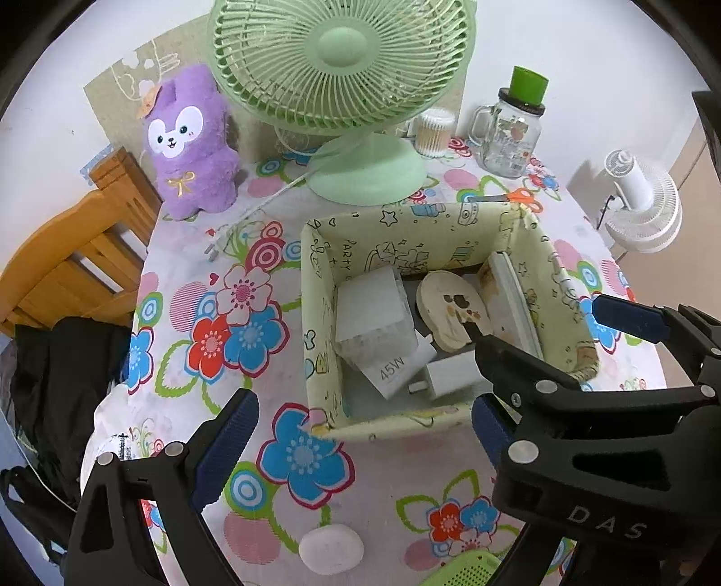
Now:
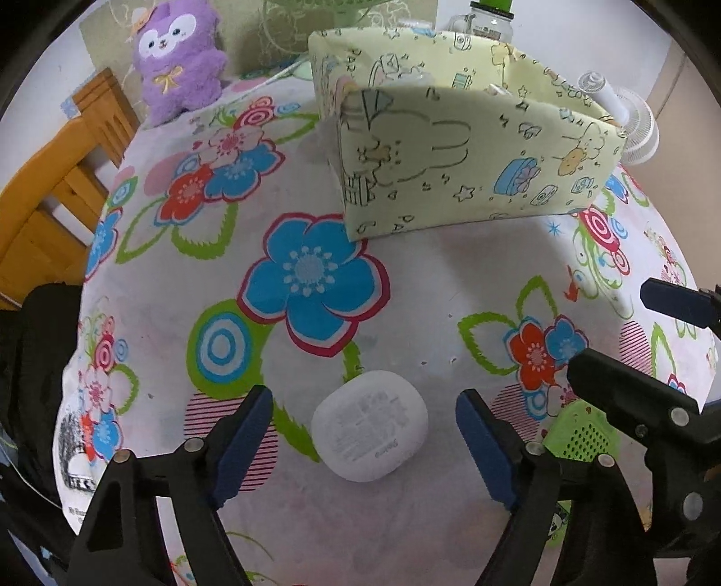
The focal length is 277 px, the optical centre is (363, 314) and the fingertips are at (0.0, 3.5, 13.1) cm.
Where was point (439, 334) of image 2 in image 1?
[382, 506]
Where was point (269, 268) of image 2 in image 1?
[276, 448]
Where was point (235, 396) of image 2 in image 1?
[256, 517]
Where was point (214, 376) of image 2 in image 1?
[243, 505]
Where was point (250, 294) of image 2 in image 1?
[264, 463]
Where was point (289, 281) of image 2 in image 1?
[290, 460]
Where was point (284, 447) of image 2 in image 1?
[283, 548]
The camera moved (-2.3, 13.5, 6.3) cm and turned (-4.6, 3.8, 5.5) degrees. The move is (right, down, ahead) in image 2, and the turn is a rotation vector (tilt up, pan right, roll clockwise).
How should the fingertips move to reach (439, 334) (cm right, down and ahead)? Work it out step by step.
In image 1: (382, 506)
Lens distortion: too large to triangulate
Depth ~ 14.5 cm
Right of the camera = (x - centre x) * depth / focal length = (439 - 363) * 14.5 / 277 = 4.0 cm
Down from the camera = (y - centre y) * depth / focal length = (334 - 314) * 14.5 / 277 = 1.0 cm
Offset = (right, down, depth) - fingertips = (4.0, 1.0, 14.5) - (0.0, 3.5, 13.1) = (4.0, -2.5, 1.4) cm
Between the fingers? no
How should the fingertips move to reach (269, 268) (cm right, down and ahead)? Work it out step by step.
In image 1: (276, 448)
Lens distortion: too large to triangulate
Depth ~ 15.8 cm
Right of the camera ~ -5.6 cm
Down from the camera ~ -2.8 cm
Offset = (right, down, depth) - fingertips = (-5.6, -2.8, 15.8) - (0.0, 3.5, 13.1) = (-5.6, -6.3, 2.7) cm
Between the fingers? no
